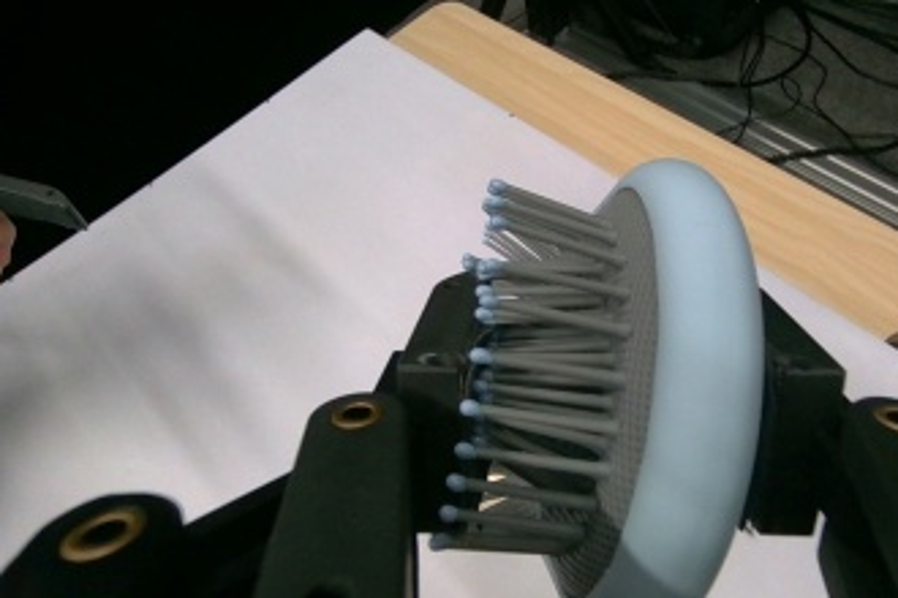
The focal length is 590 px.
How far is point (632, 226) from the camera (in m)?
0.09
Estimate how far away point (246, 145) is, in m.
0.52
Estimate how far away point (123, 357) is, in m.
0.42
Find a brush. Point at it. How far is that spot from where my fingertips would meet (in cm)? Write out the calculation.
Where the fingertips would meet: pixel (579, 306), depth ≈ 11.2 cm
Brush: pixel (602, 452), depth ≈ 7.8 cm
Ahead = object depth - fingertip depth = 7.8 - 11.2 = -3.4 cm
Right of the fingertips ≈ 0.0 cm
Down from the fingertips ≈ 1.7 cm
Distance = √(ahead² + right² + down²) = √((-3.4)² + 0.0² + 1.7²) = 3.8 cm
